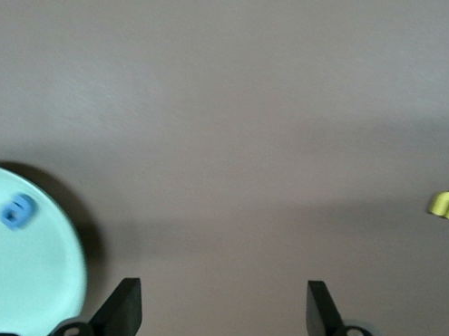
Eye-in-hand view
Operator: What forward advance puts the fingertips level with the blue a-like letter @ <19, 210> in inches? Round it.
Robot: Around 7 inches
Operator: You're looking through the wrist camera. How would you move to aim straight at the blue a-like letter @ <19, 210> in inches? Round it.
Robot: Left: 8 inches, up: 0 inches
Operator: Tell me how much farther the gripper must advance to line up with the green plate @ <16, 276>. (in inches) Round it.
Robot: Around 7 inches
